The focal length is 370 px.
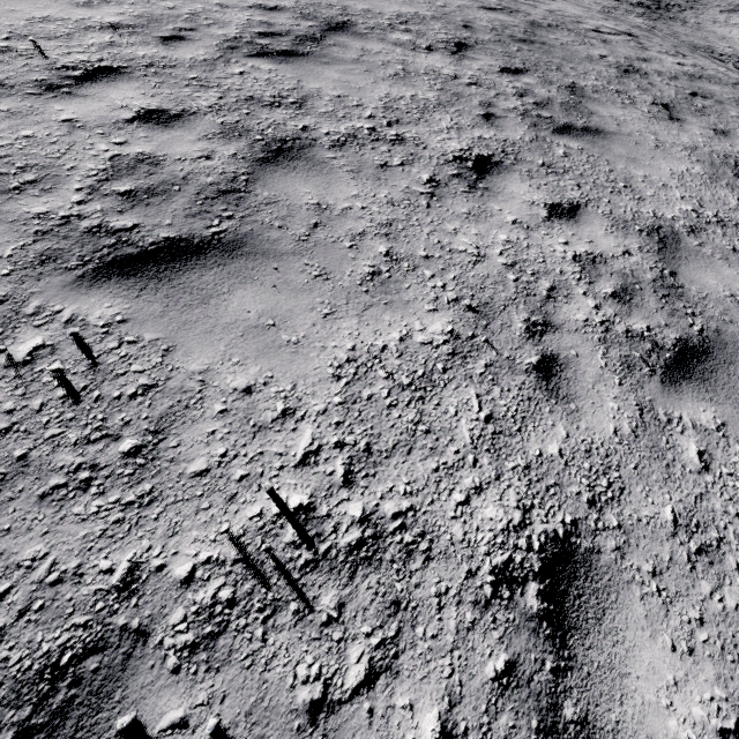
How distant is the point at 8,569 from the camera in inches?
59.9

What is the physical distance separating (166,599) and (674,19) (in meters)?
81.6

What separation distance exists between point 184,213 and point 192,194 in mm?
242

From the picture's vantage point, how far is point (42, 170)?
2.81m

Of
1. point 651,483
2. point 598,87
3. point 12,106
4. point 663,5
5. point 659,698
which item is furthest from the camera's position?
point 663,5

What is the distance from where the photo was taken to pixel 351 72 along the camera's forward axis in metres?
4.94

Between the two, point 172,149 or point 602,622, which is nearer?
point 602,622

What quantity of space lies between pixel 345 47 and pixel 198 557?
266 inches

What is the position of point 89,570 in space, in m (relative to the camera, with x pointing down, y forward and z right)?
(0.86, 1.57, -1.19)

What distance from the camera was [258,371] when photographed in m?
2.22

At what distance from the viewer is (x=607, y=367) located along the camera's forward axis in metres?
2.75

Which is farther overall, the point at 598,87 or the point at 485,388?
the point at 598,87

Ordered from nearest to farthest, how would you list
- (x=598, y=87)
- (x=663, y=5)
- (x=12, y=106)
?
(x=12, y=106) → (x=598, y=87) → (x=663, y=5)

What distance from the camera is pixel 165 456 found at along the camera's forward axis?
6.13 feet

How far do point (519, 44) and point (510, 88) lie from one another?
2.79 metres

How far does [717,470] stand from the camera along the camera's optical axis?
242 cm

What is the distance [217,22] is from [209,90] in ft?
7.29

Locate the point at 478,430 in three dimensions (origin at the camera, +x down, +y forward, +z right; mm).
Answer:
(369, 2250, 664)

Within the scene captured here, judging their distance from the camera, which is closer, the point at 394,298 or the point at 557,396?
the point at 557,396

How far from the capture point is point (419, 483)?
2.01 metres

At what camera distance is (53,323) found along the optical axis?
7.04ft

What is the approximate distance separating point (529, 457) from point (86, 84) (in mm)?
5143

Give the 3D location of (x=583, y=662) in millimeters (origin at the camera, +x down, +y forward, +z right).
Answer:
(1321, 1667, 966)
